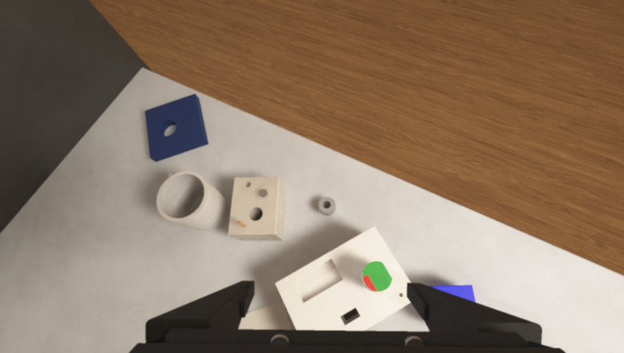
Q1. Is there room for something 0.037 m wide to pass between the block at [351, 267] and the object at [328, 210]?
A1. Yes

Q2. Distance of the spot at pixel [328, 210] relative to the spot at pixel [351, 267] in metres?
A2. 0.105

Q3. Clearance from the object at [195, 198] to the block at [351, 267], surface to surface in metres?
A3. 0.141

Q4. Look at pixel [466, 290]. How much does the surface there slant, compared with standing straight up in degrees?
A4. 90

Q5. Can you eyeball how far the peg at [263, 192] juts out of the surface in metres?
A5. 0.006

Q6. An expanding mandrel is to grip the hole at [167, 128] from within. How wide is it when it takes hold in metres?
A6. 0.034

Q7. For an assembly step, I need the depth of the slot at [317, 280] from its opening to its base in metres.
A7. 0.009

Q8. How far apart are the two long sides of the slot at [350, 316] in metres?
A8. 0.011

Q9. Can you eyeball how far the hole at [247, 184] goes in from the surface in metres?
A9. 0.007

